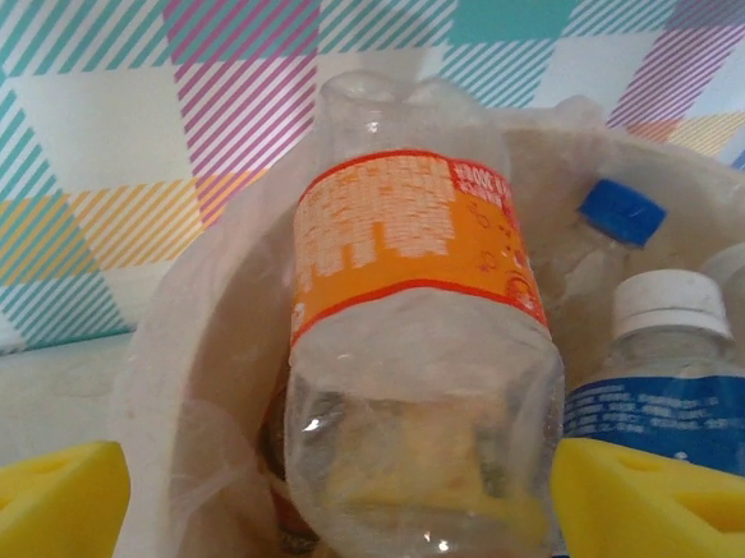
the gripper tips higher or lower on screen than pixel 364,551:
Higher.
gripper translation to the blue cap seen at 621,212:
Right 116 mm; up 7 mm; forward 125 mm.
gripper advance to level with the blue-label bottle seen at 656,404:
34 mm.
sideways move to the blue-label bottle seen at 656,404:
Right 83 mm.
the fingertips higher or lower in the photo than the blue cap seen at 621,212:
Lower.
